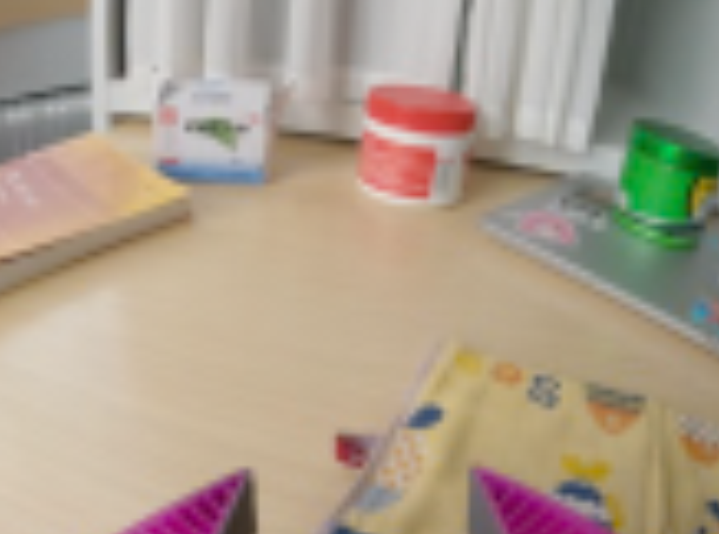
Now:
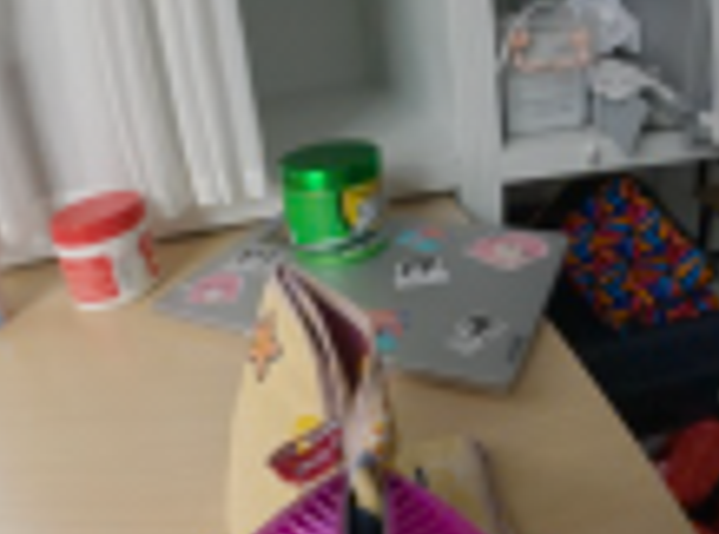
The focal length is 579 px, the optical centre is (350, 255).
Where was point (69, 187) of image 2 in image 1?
[373, 68]
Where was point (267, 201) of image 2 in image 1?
[582, 157]
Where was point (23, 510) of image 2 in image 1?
[354, 417]
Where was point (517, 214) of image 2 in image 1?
out of view
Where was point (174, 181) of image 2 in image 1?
[506, 103]
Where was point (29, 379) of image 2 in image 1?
[323, 256]
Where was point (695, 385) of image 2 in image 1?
out of view
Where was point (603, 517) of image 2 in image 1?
out of view
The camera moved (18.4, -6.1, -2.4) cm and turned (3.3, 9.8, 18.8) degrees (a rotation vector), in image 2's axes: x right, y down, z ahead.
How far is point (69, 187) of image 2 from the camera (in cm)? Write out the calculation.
In image 1: (373, 68)
Lens distortion: too large to triangulate
Depth: about 59.4 cm
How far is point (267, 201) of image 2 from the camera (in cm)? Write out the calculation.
In image 1: (582, 157)
Lens distortion: too large to triangulate
Depth: about 61.9 cm
